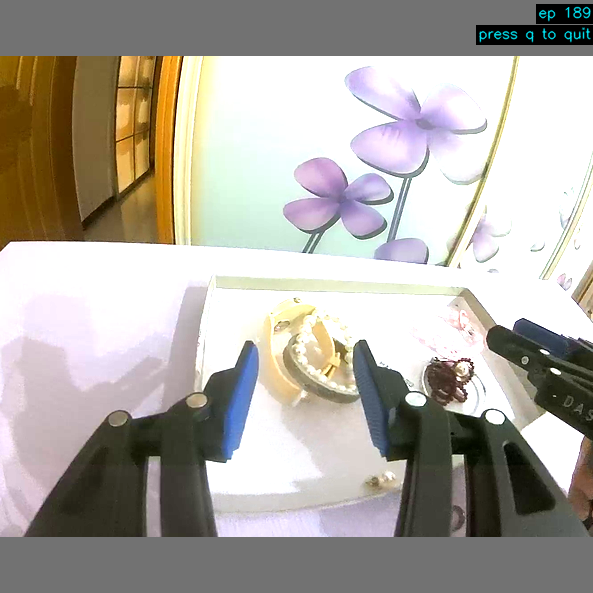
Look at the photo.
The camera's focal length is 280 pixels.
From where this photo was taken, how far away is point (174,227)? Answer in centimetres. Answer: 61.0 centimetres
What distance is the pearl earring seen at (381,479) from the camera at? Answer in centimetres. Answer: 14.2 centimetres
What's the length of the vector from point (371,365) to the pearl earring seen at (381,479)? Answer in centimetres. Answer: 10.4 centimetres
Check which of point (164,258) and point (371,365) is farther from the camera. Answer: Point (164,258)
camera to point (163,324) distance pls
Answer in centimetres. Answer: 21.7 centimetres
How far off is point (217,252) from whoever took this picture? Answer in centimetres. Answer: 31.2 centimetres
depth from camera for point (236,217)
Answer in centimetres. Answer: 64.1 centimetres
